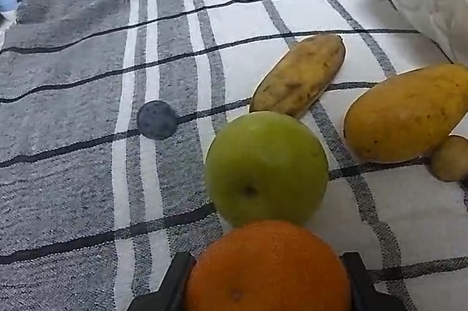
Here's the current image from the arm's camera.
Operator: Copying the photo's arrangement of the small tan fruit @ column 453, row 157 and the banana onto a shelf, which side would the banana occupy, right or left?
(A) right (B) left
Robot: B
Operator: Suppose a haze effect is added that grows stronger toward the top of the picture; which of the banana or the green apple looks hazier?
(A) the green apple (B) the banana
Robot: B
Operator: Scanning the photo from the right edge inward, does the mango show up earlier than the banana?
(A) yes (B) no
Robot: A
Operator: Would you be wrong to say the mango is in neither the centre nor the right of the picture?
(A) yes (B) no
Robot: A
Operator: Were the photo reflected across its horizontal midline, where would the blueberry end up, left or right?
(A) right (B) left
Robot: B
